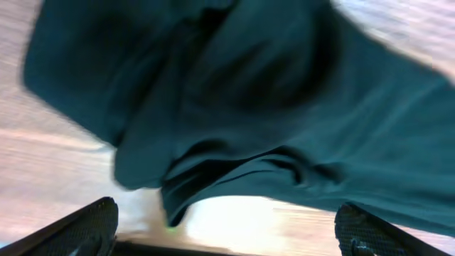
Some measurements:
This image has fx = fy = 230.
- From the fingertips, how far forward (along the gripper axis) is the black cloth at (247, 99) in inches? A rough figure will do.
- 3 in
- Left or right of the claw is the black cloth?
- right
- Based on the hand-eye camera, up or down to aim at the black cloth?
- up
